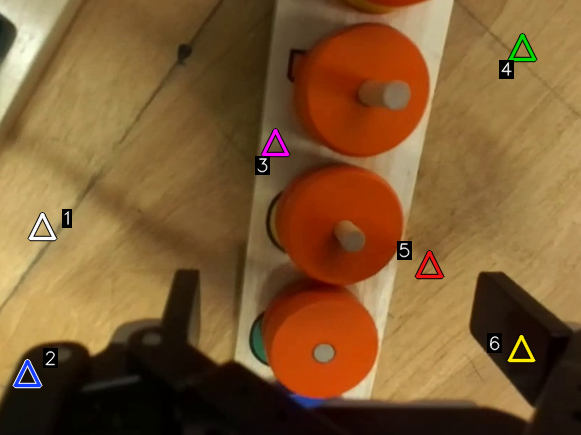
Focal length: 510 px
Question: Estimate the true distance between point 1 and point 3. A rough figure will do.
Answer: about 9 centimeters

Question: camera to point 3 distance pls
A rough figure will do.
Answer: about 17 centimeters

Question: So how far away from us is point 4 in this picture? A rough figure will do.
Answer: about 18 centimeters

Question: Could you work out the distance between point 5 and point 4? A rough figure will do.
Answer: about 8 centimeters

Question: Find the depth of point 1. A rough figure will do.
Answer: about 18 centimeters

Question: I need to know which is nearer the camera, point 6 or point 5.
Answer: point 6

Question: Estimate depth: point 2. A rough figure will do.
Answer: about 10 centimeters

